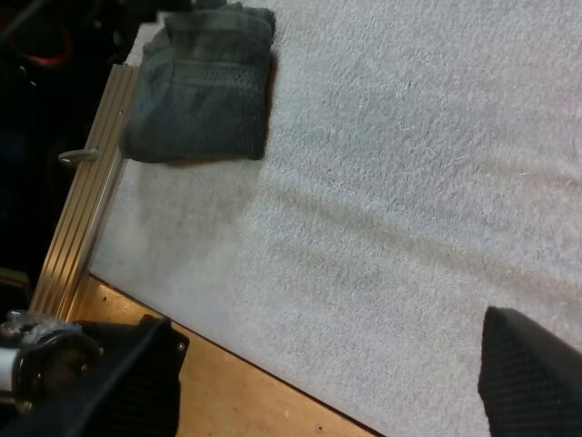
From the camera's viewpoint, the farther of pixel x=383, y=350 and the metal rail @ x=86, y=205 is the metal rail @ x=86, y=205.
